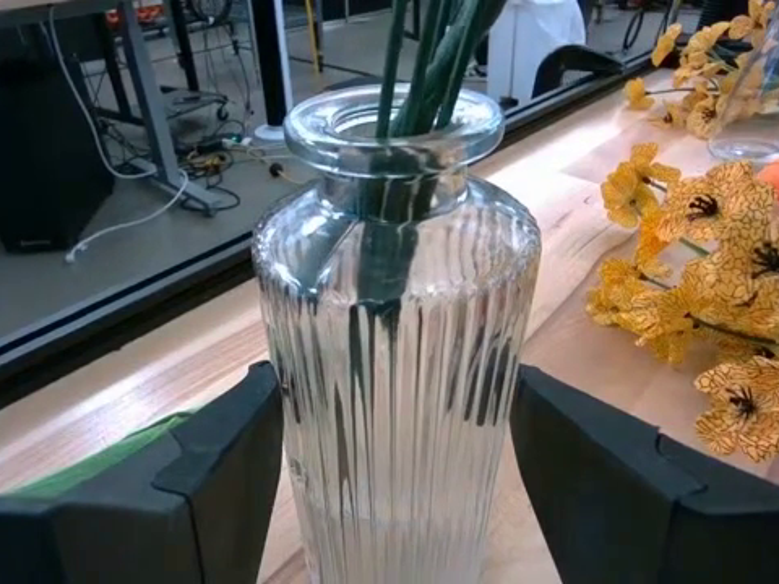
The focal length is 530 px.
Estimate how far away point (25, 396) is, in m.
0.22
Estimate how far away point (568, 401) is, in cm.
8.7
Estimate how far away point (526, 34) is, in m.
2.85
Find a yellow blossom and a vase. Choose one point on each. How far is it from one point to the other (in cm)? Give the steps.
Yellow blossom: at (758, 420), depth ≈ 15.4 cm
Vase: at (398, 249), depth ≈ 7.8 cm
Gap in the image plane ≈ 12.2 cm
Depth gap = 15.4 - 7.8 = 7.6 cm
Distance = √(gap in the image plane² + depth gap²) = √(12.2² + 7.6²) = 14.4 cm
